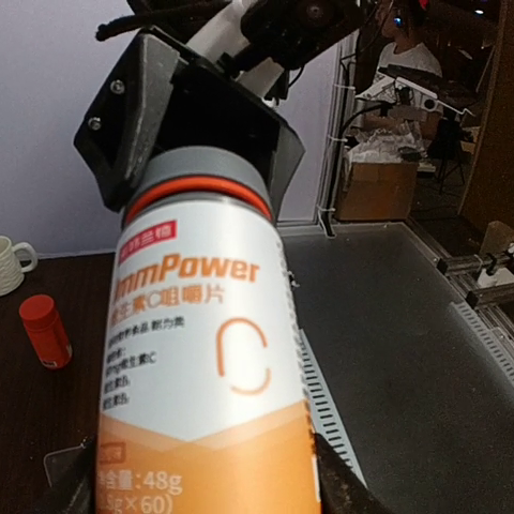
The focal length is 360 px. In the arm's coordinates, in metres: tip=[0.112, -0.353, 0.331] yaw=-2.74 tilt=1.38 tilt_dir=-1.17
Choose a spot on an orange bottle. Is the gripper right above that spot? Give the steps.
Orange bottle: at (39, 313)
Going straight down, the gripper lands at: (208, 455)
Offset right in the picture ≈ -0.231 m
Offset up in the picture ≈ 0.282 m
Picture right, in the arm's axes = (cos(yaw), sin(yaw)) = (cos(-2.74), sin(-2.74)) = (-0.920, -0.391)
Picture up, in the arm's axes = (-sin(yaw), cos(yaw)) = (0.391, -0.920)
Move = offset right × picture right + offset up × picture up = -0.231 × (-0.920, -0.391) + 0.282 × (0.391, -0.920) = (0.323, -0.169) m
Target = tip + move = (0.112, -0.353) + (0.323, -0.169) = (0.435, -0.522) m
Length of the move = √(0.323² + (-0.169)²) = 0.365 m
Lined up (within 0.02 m)? 0.365 ≥ 0.02, so no
